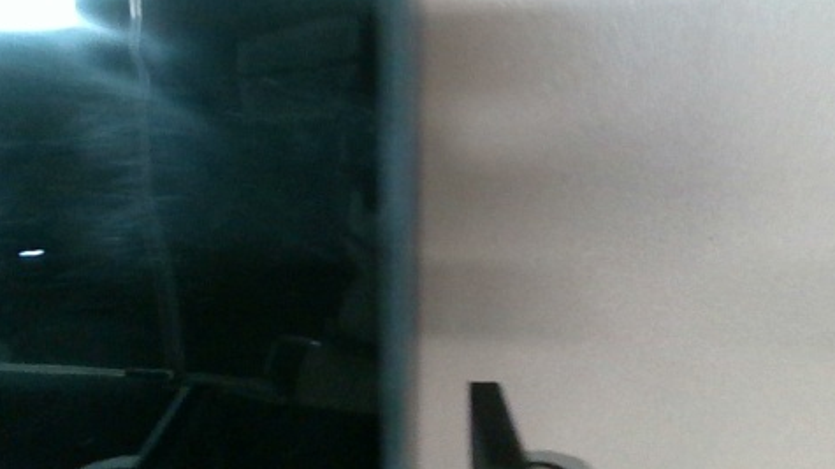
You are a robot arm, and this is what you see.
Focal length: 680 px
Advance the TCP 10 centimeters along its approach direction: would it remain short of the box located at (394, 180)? nope
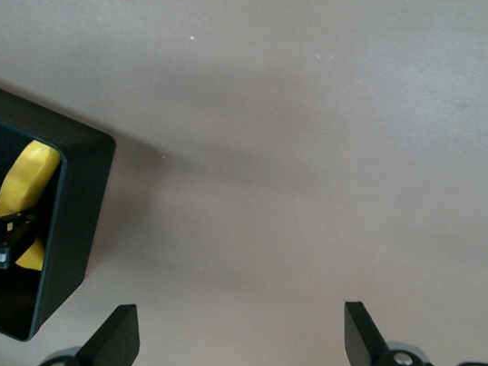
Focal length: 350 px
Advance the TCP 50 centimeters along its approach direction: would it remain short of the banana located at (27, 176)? nope
